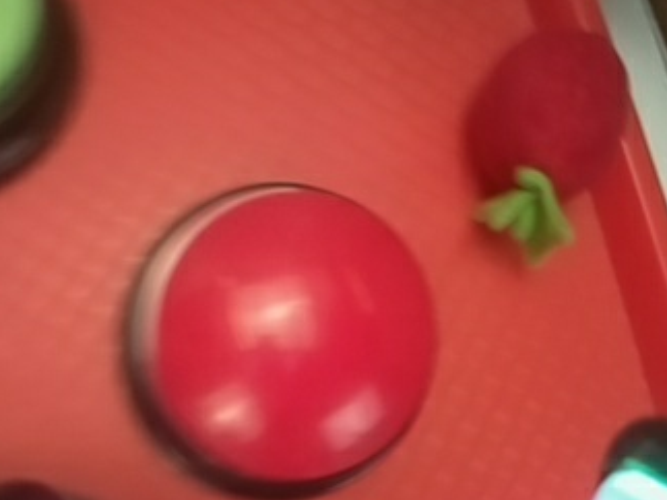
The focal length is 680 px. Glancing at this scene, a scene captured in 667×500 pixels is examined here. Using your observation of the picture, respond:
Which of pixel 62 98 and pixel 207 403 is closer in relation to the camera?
pixel 207 403

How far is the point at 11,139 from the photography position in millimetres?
182

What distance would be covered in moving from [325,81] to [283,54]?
15 millimetres

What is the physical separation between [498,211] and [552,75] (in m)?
0.041

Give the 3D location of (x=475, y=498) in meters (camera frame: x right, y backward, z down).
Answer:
(0.044, -0.205, 0.076)

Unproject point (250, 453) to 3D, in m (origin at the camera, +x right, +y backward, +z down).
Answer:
(-0.020, -0.159, 0.048)

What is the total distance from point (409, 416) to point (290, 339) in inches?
1.56

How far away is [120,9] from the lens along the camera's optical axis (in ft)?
0.689

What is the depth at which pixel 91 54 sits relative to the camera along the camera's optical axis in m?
0.205

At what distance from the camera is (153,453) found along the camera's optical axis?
18.6cm

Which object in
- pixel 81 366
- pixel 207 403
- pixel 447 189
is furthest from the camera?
pixel 447 189

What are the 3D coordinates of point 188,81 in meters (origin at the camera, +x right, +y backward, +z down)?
(-0.044, -0.210, -0.051)

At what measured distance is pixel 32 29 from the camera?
6.94 inches

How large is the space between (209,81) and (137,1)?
34 millimetres

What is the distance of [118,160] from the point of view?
0.200 metres

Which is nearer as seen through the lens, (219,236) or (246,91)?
(219,236)

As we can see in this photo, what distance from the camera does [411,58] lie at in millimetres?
230

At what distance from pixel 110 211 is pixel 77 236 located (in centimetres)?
1.2

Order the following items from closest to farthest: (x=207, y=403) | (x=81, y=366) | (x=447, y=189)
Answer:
(x=207, y=403), (x=81, y=366), (x=447, y=189)

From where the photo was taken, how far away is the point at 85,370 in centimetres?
18.6

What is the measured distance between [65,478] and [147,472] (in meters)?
0.022

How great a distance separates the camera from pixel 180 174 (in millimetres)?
204

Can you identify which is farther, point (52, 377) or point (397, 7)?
point (397, 7)
